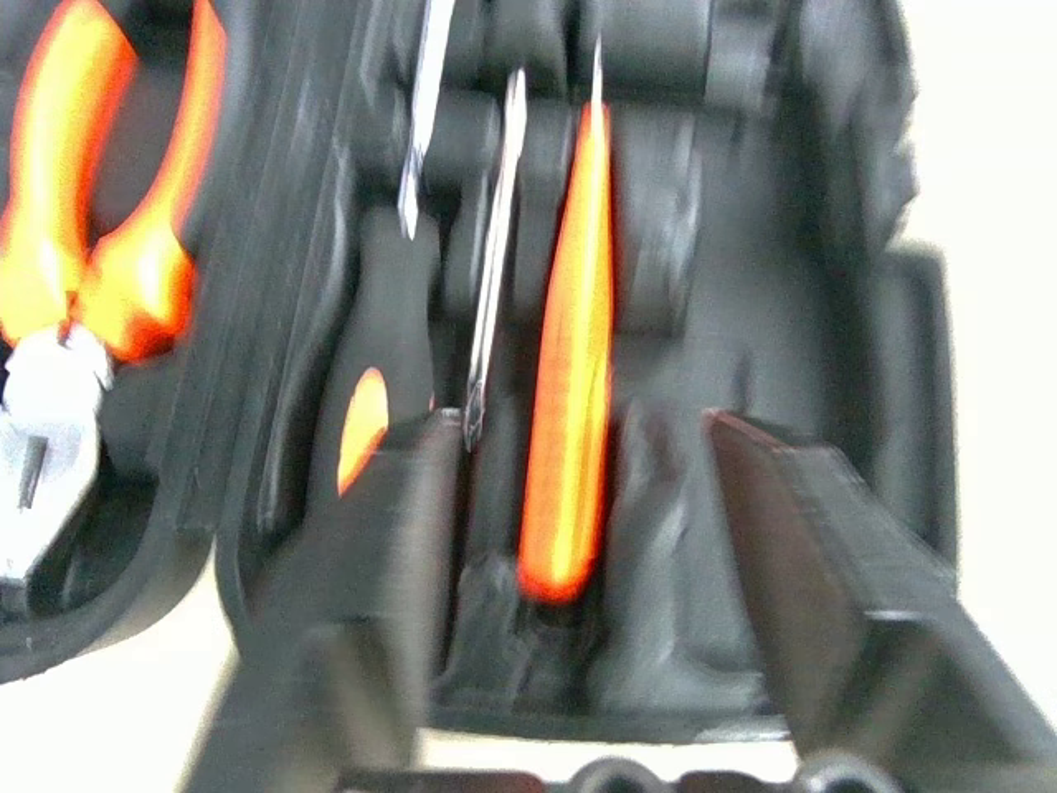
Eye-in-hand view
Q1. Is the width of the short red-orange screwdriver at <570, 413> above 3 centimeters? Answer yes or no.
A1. no

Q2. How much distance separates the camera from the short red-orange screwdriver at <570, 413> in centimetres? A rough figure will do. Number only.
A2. 13

